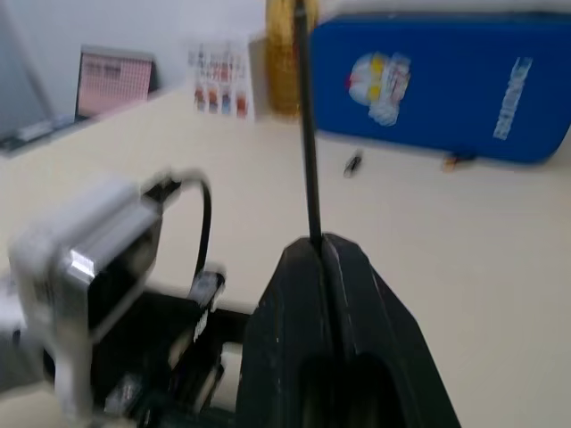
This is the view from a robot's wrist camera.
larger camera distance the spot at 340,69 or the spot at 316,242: the spot at 340,69
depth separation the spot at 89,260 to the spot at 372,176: 376 millimetres
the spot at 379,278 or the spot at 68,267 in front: the spot at 379,278
